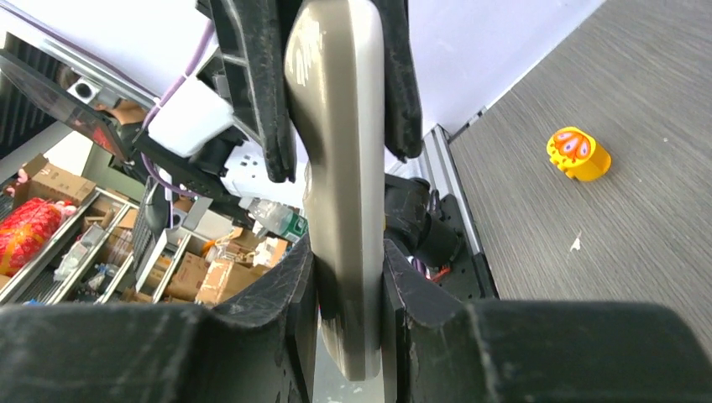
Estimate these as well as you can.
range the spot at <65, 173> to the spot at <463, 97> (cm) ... 396.1
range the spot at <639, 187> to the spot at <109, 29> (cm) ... 80.2
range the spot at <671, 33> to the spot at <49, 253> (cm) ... 415.9
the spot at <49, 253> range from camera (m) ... 3.151
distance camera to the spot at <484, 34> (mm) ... 613
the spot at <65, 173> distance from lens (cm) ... 335.5
